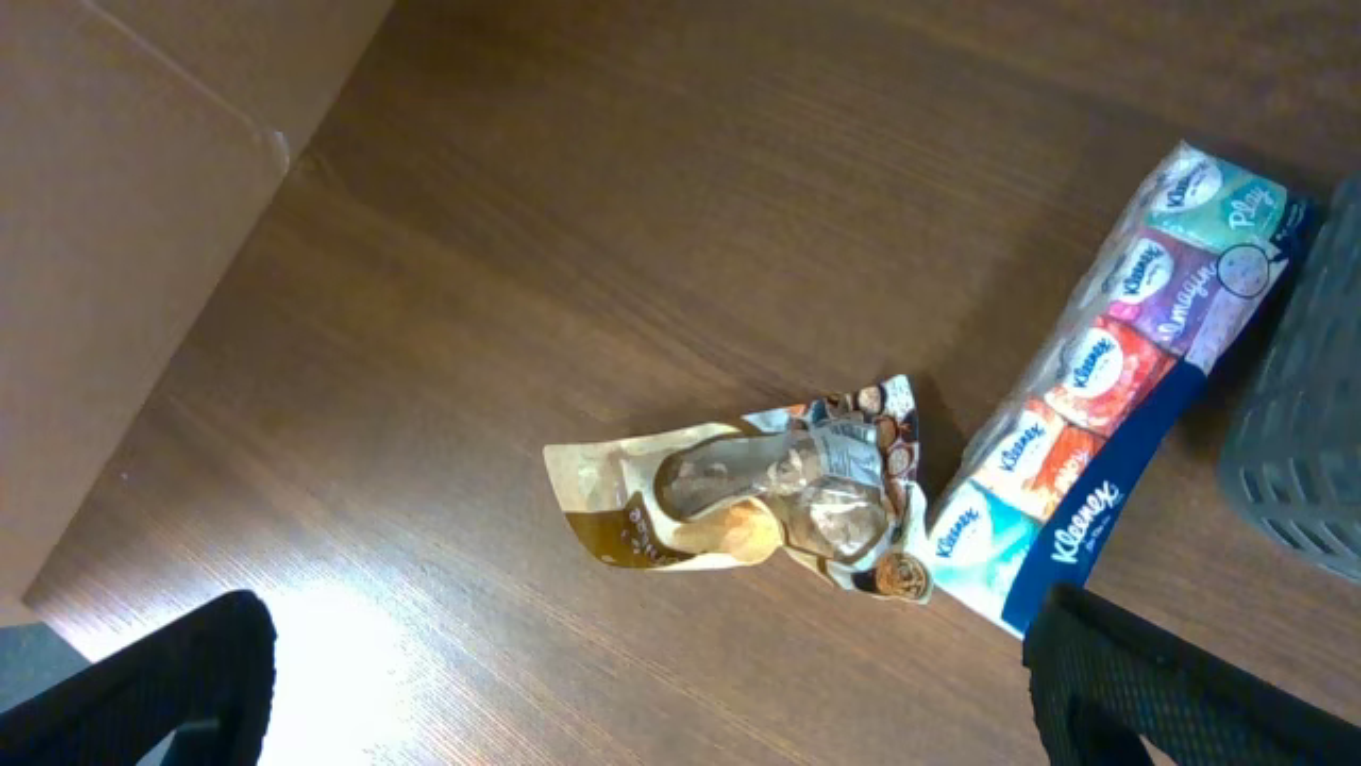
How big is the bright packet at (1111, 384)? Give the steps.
True size ≈ 27.0 cm
Edges: (965, 604), (1252, 173)
Size in the image = √((1252 − 965)² + (604 − 173)²) = 518 px
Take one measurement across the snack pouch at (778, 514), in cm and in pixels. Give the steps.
True size ≈ 18.0 cm
Edges: (589, 552), (916, 487)
Size in the image = √((916 − 589)² + (552 − 487)²) = 333 px
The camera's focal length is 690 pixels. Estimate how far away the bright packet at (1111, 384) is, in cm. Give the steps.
Distance = focal length × true size / size in the image = 690 × 27.0 / 518 = 36.0 cm
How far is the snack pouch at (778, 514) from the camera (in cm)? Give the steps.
Distance = focal length × true size / size in the image = 690 × 18.0 / 333 = 37.3 cm
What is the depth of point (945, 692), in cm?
38.1
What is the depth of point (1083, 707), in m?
0.084
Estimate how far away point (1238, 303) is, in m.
0.338
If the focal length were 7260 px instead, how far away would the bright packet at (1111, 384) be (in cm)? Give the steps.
Distance = focal length × true size / size in the image = 7260 × 27.0 / 518 = 378.4 cm
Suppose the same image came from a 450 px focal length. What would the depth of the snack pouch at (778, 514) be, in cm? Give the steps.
Distance = focal length × true size / size in the image = 450 × 18.0 / 333 = 24.3 cm
